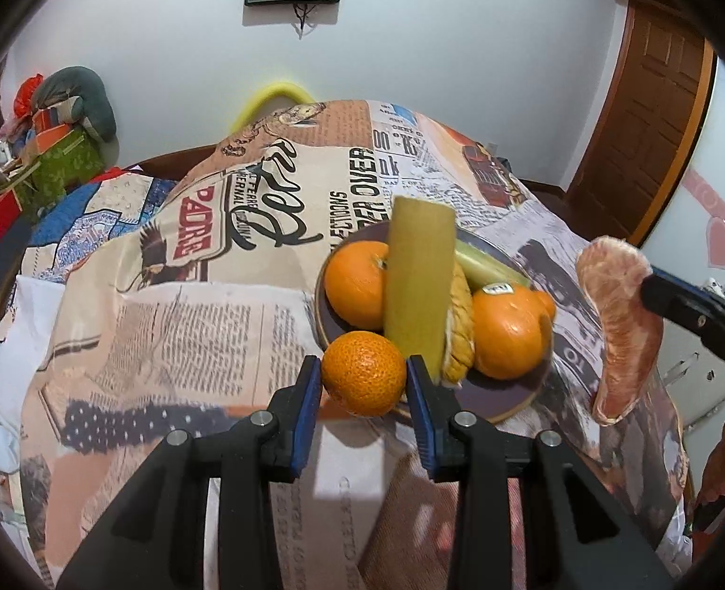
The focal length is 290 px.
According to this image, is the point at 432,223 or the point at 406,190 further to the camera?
the point at 406,190

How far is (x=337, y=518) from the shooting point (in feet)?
0.389

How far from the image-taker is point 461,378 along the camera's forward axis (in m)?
0.162

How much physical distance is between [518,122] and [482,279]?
6.047ft

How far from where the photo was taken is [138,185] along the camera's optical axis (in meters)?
0.594

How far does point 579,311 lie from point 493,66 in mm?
1602

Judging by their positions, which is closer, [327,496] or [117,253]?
[327,496]

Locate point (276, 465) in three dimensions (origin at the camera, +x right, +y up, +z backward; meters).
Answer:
(-0.022, -0.044, -0.063)

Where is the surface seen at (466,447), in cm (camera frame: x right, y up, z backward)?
(2.8, -4.2, -6.8)

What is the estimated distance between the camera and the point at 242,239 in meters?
0.250

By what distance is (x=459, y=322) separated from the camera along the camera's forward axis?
0.525ft

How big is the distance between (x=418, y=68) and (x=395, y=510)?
1592mm

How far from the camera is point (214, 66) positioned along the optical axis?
86.0 centimetres

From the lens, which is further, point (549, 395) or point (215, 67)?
point (215, 67)

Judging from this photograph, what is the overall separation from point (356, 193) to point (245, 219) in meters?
0.163

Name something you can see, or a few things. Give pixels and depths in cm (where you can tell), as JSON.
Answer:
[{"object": "wooden door", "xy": [647, 128]}, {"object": "yellow peel segment", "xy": [461, 330], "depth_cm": 15.9}, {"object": "small mandarin", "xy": [363, 374], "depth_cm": 10.5}, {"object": "newspaper-print cloth", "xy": [186, 326], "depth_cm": 17.5}, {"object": "dark round plate", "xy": [497, 401], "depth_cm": 17.0}]

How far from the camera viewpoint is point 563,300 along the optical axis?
251 mm

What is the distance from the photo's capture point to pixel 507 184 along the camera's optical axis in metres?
0.437
